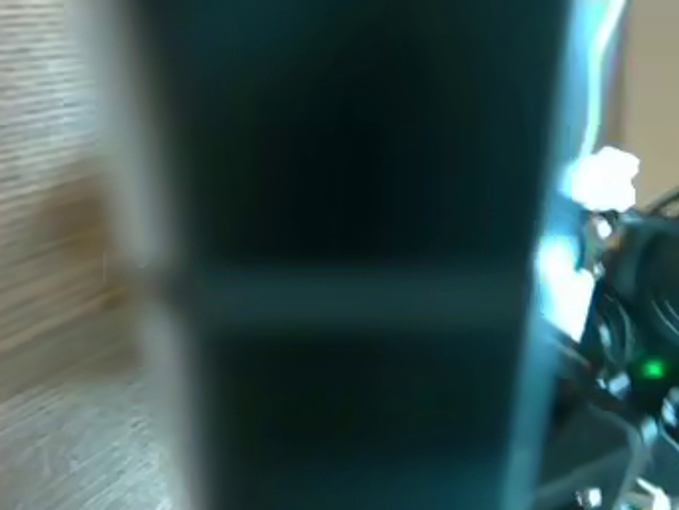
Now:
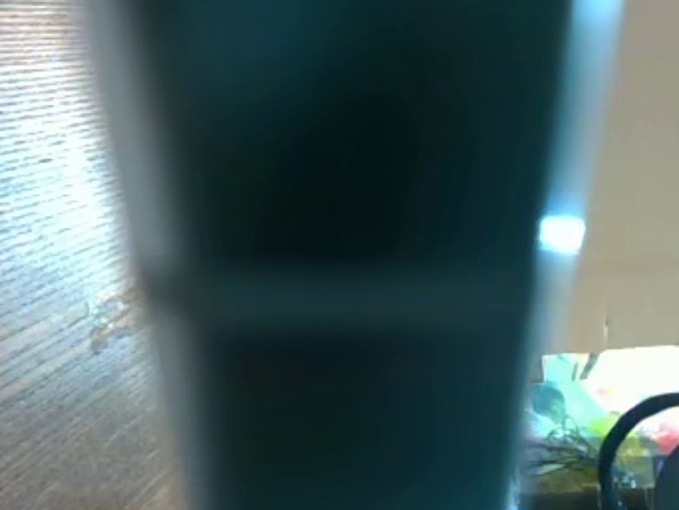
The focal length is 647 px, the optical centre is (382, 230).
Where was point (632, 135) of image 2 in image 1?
out of view
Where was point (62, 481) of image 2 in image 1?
[54, 435]
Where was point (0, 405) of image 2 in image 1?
out of view
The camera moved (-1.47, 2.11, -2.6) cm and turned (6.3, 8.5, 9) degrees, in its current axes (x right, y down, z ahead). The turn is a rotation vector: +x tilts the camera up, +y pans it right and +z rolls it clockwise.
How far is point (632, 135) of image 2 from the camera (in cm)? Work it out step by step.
Same point in image 1: out of view, so can't triangulate
Estimated depth ≈ 89.9 cm
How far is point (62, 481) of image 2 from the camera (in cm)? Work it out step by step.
Same point in image 1: (54, 435)
Lens distortion: small
Without the rotation = (54, 435) rotated by (-6.3, -8.5, -9) degrees = (-49, 605)
Disparity in y = 605 - 481 = 124 px
Pixels from centre = 605 - 230 = 375 px
Depth = (focal length × move down - pixels from centre × move ahead) / disparity = (647 × 2.11 - 375 × (-2.6)) / 124 = (1365.17 - (-975)) / 124 = 2340.17 / 124 = 18.9 cm
